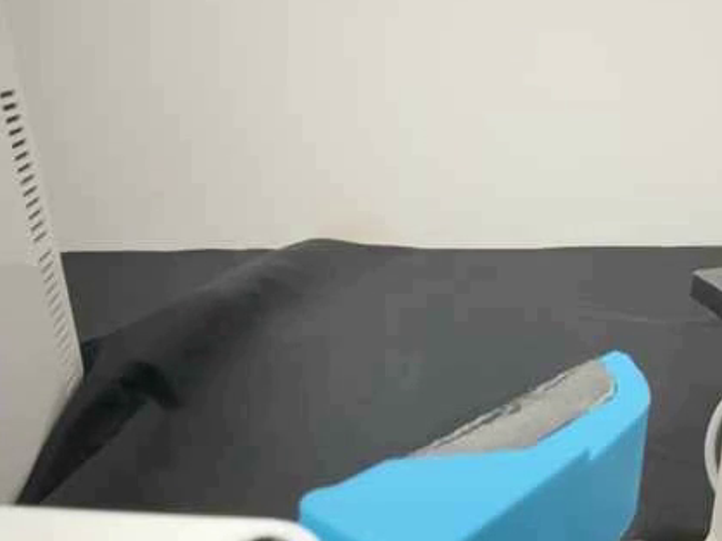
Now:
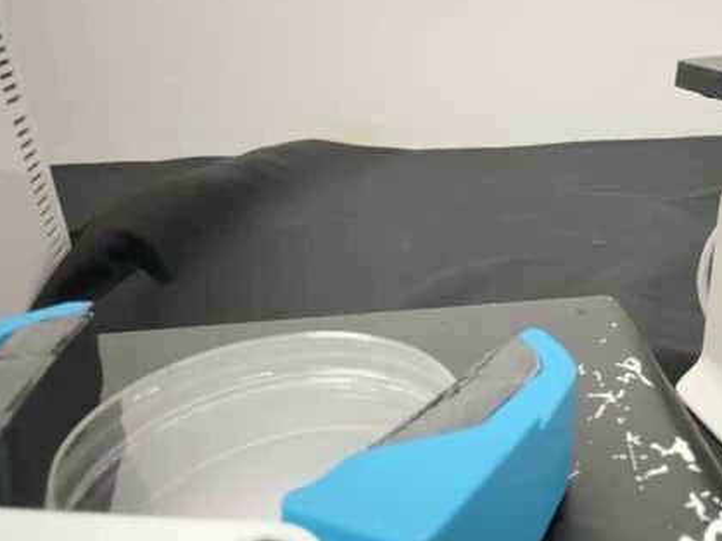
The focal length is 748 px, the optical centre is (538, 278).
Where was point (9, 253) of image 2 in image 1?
[25, 390]
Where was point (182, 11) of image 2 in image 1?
[205, 110]
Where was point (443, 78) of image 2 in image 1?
[454, 184]
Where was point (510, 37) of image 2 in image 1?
[522, 149]
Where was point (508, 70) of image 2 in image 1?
[518, 179]
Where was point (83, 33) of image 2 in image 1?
[107, 126]
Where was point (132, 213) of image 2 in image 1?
[145, 334]
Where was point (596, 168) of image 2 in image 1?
[602, 289]
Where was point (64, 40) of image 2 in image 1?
[87, 132]
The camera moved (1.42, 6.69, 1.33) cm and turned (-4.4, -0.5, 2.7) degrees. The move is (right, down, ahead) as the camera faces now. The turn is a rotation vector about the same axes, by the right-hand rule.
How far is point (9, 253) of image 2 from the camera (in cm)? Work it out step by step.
In image 1: (25, 390)
Lens distortion: too large to triangulate
Estimated depth ~ 49.6 cm
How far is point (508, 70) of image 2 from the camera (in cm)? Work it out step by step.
In image 1: (518, 179)
Lens distortion: small
With the camera's turn undone = (518, 179) rotated by (4.4, 0.5, -2.7) degrees = (518, 121)
Shift in y = 121 - 70 = 51 px
Pixels from centre = 121 - 278 = -157 px
Depth = (focal length * move down - pixels from centre * move ahead) / shift = (748 * 6.69 - (-157) * 1.33) / 51 = (5004.12 - (-208.81)) / 51 = 5212.93 / 51 = 102.2 cm
